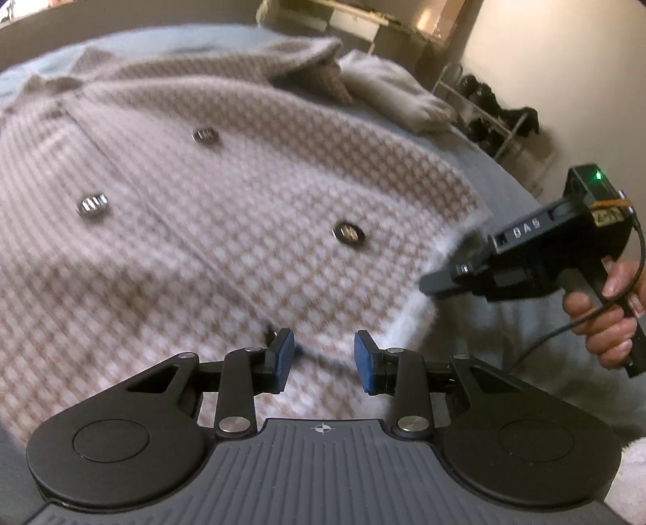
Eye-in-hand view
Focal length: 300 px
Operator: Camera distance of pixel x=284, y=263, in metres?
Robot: 0.226 m.
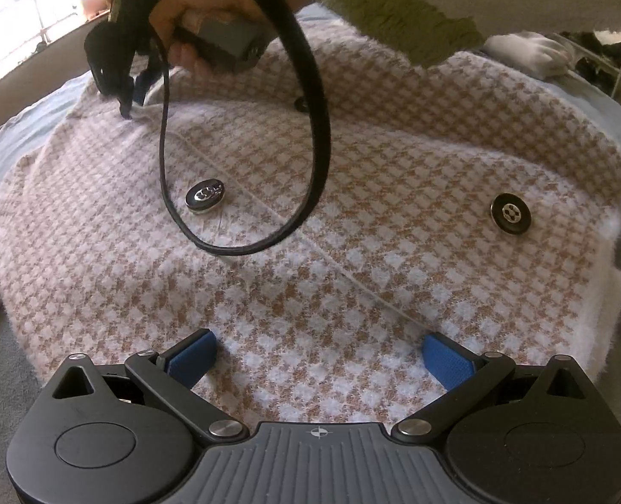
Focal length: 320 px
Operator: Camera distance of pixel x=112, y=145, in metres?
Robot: 0.270 m.
